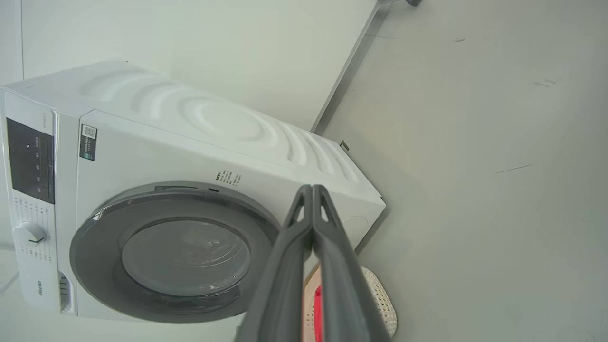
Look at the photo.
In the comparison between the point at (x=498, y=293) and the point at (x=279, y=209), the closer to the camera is the point at (x=498, y=293).
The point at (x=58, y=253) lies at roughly four hundred eighty-six millimetres from the camera.
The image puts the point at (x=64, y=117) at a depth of three hundred sixty-three millimetres.
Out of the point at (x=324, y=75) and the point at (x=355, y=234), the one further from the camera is the point at (x=324, y=75).
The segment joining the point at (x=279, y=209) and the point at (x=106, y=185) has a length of three hundred twenty-seven millimetres.
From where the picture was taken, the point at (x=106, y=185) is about four hundred twenty-two millimetres away.
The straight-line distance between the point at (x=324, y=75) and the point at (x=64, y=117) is eight hundred fifty-four millimetres.
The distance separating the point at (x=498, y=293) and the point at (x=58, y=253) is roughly eight hundred fifty-six millimetres.
